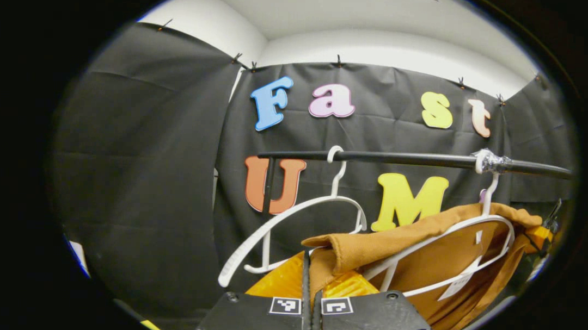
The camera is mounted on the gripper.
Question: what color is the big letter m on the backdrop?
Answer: the letter m is yellow.

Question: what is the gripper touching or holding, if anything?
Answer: it looks like the brown garment

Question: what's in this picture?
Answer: a gripper is in front of a rail with white hangers and a brown garment, with colorful letters on a black cloth backdrop behind.

Question: Judge whether the black rail @ 401,159 lies more than 280 mm away from the camera. Answer yes or no.
Answer: no

